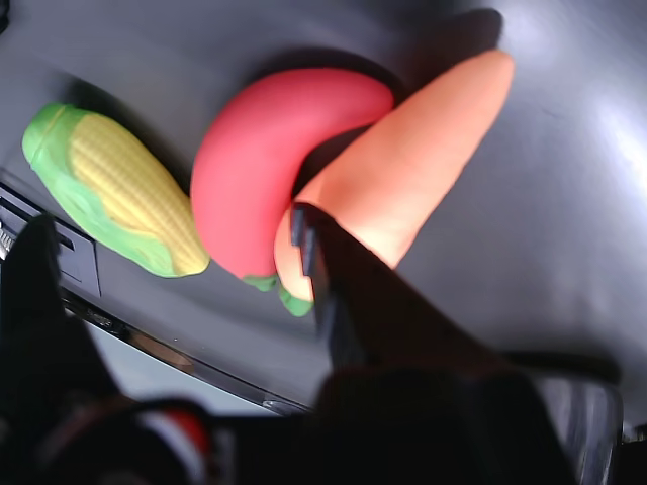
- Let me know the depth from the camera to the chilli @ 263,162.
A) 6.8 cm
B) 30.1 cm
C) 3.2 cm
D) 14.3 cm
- D
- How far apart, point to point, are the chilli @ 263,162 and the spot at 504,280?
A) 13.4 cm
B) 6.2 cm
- A
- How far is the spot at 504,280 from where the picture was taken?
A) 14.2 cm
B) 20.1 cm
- B
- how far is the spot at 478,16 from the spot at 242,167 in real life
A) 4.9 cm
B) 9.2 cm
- B
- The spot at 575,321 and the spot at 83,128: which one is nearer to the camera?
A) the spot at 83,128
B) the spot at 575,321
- A
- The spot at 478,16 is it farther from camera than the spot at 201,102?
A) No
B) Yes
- A
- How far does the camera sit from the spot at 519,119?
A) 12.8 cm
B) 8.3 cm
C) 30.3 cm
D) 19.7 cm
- A
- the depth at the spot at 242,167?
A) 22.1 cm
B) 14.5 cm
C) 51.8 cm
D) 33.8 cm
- B
